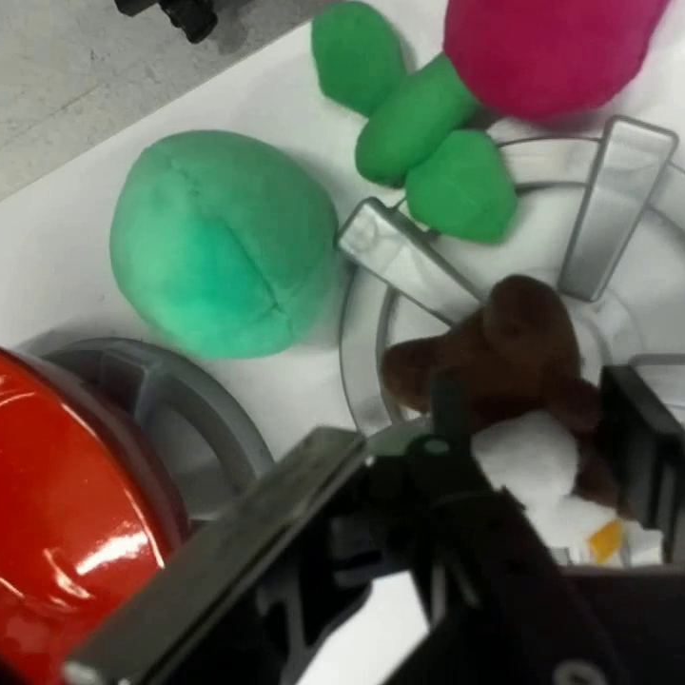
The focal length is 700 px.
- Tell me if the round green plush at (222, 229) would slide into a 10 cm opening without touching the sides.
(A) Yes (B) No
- (A) Yes
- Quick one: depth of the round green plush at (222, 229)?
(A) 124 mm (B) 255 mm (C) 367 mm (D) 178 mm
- (D) 178 mm
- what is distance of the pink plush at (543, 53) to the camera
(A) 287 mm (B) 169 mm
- (B) 169 mm
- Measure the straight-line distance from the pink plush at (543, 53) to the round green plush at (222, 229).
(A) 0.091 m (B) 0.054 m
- (A) 0.091 m
